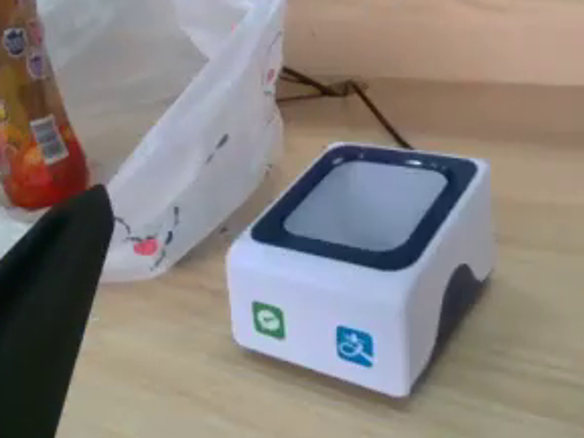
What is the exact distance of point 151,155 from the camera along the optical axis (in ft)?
1.267

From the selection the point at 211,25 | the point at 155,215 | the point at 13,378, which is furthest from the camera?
the point at 211,25

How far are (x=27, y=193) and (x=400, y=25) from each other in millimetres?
385

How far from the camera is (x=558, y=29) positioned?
0.590m

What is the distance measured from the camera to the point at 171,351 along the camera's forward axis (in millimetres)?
352

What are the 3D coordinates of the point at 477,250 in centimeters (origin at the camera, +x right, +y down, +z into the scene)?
(9.4, 1.6, 33.4)

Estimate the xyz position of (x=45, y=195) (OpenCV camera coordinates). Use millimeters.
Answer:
(-192, -18, 531)

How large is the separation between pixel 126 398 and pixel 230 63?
20.2 cm

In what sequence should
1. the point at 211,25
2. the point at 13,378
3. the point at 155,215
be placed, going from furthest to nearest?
the point at 211,25 → the point at 155,215 → the point at 13,378

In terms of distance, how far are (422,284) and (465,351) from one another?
0.059 metres

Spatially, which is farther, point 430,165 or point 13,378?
point 430,165

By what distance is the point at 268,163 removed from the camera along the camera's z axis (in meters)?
0.470

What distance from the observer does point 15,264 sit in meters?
0.096

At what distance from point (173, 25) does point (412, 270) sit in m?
0.381

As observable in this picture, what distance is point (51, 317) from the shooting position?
3.75 inches

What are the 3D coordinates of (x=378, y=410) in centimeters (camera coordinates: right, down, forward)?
(3.9, 8.6, 29.6)

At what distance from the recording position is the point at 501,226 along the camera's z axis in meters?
0.415

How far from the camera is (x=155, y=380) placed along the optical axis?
33.6 centimetres

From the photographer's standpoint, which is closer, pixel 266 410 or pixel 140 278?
pixel 266 410

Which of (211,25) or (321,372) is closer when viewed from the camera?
(321,372)

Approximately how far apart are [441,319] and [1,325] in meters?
0.246

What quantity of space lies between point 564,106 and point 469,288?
0.306m

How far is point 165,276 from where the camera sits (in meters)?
0.417
